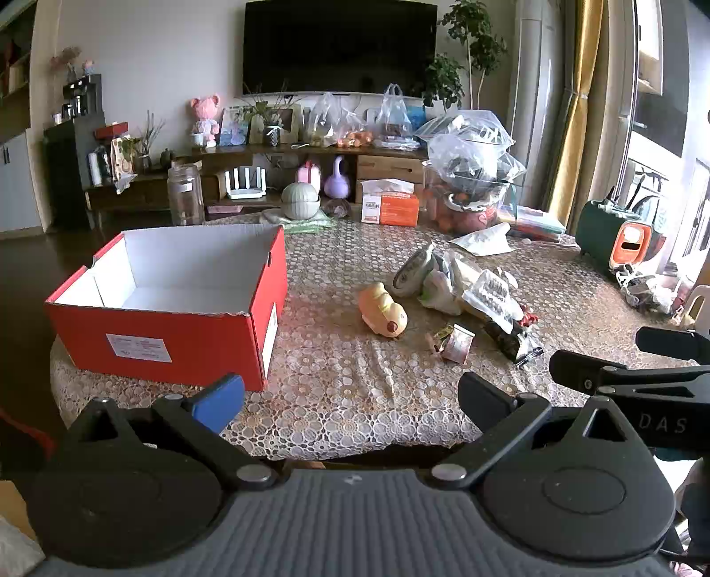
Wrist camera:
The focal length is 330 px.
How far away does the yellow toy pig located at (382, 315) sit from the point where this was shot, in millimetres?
The camera is 417 mm from the yellow toy pig located at (382, 315).

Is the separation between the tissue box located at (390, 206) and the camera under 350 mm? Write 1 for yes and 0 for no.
0

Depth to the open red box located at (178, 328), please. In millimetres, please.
289 mm.

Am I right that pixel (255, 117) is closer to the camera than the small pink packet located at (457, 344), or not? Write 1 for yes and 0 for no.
0

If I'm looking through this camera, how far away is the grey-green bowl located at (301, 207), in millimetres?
The depth is 726 mm.

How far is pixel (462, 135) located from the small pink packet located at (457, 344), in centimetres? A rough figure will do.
Best guess: 53 cm.

